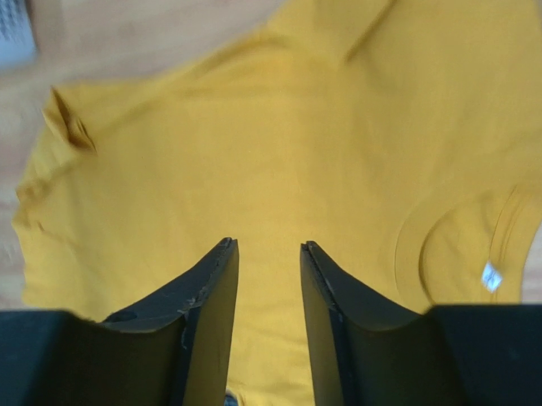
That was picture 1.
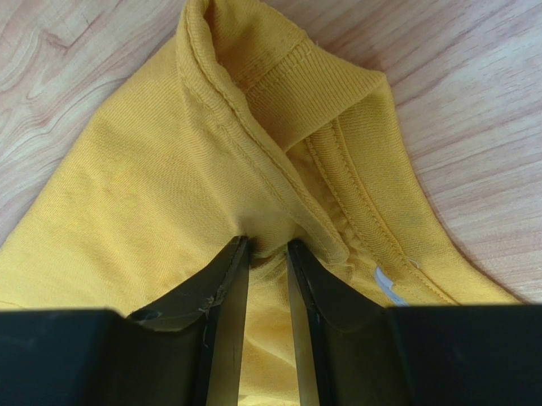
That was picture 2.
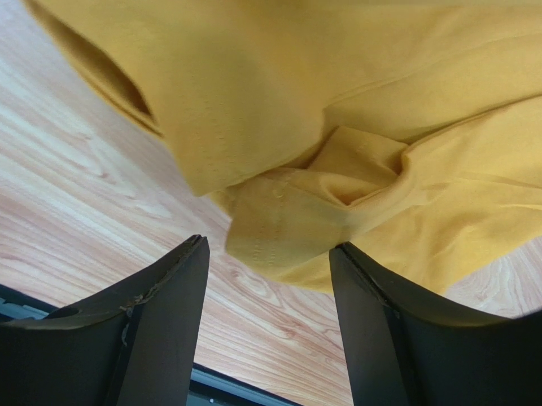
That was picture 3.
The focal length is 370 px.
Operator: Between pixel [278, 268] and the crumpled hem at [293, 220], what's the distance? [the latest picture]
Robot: about 2.5cm
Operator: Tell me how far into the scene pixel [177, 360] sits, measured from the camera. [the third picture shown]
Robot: about 10.4cm
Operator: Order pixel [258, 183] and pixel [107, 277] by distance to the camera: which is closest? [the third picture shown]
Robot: pixel [258, 183]
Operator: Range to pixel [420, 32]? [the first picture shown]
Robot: about 28.7cm
